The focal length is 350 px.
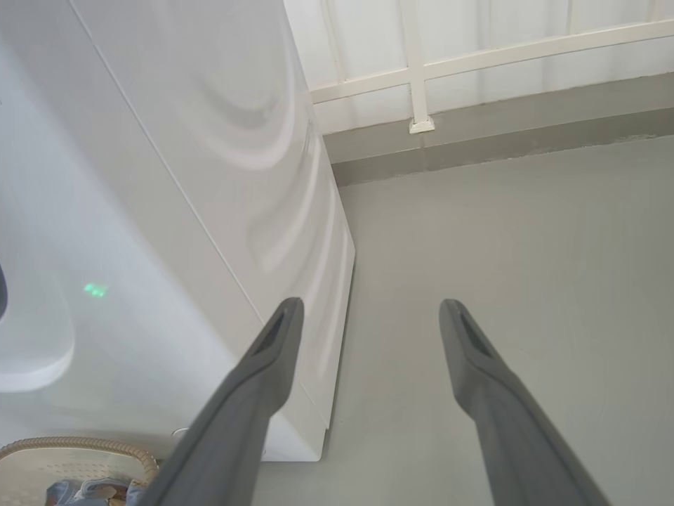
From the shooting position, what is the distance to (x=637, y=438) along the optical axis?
346 millimetres

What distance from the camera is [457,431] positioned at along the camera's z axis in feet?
1.35

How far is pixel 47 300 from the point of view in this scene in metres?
0.28

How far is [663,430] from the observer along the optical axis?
344mm

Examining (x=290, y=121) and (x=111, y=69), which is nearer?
(x=111, y=69)

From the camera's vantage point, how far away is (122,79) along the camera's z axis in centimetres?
19.4

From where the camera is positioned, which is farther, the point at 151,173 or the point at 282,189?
the point at 282,189

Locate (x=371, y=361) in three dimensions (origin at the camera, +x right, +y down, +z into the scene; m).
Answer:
(0.052, 0.166, 0.523)

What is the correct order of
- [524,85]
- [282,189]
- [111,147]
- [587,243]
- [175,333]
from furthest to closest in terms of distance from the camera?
[524,85], [587,243], [282,189], [175,333], [111,147]

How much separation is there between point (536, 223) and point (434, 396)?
0.41 m

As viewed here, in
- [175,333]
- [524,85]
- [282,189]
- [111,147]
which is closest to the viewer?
[111,147]

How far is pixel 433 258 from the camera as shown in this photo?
2.150 ft

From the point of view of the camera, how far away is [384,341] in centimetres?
54.3

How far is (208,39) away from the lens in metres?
0.28

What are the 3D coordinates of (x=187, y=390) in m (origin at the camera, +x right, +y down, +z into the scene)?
(-0.133, 0.122, 0.313)

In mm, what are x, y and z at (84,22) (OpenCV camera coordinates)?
(-126, -115, 173)

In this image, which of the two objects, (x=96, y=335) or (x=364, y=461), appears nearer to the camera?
(x=96, y=335)

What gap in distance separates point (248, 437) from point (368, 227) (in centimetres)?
73.5

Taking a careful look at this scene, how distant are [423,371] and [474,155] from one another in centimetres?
62.5

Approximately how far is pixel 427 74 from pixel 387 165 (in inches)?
9.62

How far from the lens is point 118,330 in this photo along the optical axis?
26.2 centimetres

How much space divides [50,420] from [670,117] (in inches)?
51.46

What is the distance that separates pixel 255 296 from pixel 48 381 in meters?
0.23
